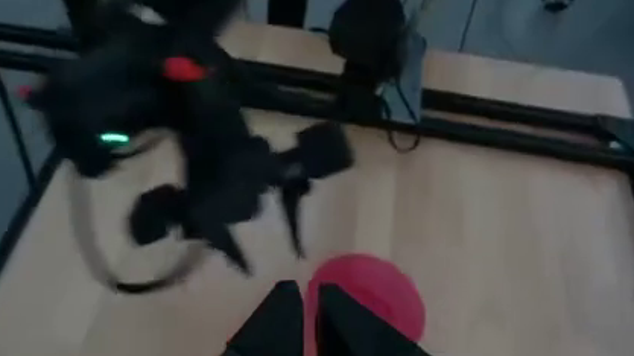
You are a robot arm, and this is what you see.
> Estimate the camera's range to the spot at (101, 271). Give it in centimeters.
52.0
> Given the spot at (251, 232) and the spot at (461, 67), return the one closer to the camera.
spot at (251, 232)
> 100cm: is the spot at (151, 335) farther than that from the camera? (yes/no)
no
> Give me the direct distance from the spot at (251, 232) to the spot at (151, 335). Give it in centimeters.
16.6
